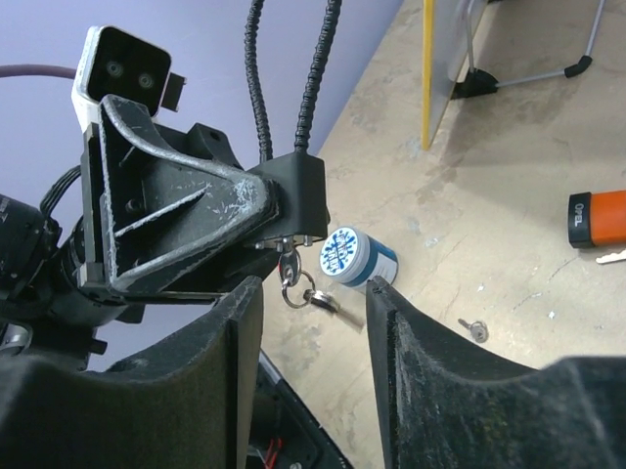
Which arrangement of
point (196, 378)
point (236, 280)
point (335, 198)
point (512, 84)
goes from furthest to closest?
point (335, 198) > point (512, 84) > point (236, 280) > point (196, 378)

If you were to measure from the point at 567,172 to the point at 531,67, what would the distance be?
0.15 metres

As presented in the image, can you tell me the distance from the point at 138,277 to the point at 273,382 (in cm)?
44.6

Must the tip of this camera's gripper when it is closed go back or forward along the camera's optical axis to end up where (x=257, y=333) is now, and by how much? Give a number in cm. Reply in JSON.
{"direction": "back", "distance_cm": 2.8}

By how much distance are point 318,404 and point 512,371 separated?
47.6 cm

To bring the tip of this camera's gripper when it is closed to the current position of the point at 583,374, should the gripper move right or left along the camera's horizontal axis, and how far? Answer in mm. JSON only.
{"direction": "right", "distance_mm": 21}

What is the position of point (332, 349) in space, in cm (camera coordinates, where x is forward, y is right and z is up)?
(52.9, 2.4, -14.4)

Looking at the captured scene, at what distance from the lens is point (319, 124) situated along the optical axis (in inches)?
30.10

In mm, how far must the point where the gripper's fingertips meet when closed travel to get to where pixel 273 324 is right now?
510

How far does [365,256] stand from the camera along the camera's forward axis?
46.6 centimetres

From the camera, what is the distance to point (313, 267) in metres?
0.62

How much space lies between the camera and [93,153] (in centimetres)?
21.1

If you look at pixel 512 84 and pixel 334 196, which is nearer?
pixel 512 84

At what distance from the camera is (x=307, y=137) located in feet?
0.52

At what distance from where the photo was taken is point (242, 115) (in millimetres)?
698

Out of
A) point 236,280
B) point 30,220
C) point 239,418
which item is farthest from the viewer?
point 30,220

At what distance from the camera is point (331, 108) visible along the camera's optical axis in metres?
0.77

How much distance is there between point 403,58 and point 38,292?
604 millimetres

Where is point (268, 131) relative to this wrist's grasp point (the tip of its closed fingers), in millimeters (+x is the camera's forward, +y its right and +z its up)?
(27, -19, 60)

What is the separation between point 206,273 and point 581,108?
0.40 meters

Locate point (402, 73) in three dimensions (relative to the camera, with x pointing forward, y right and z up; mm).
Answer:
(656, 138, 248)

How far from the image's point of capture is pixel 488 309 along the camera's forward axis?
1.299 feet

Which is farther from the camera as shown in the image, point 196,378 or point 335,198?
point 335,198

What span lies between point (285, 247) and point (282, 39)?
0.62 meters

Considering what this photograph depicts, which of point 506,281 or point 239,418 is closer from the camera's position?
point 239,418

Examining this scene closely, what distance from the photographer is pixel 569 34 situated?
451mm

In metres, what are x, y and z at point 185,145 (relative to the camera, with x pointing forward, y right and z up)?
(0.243, -0.072, 0.051)
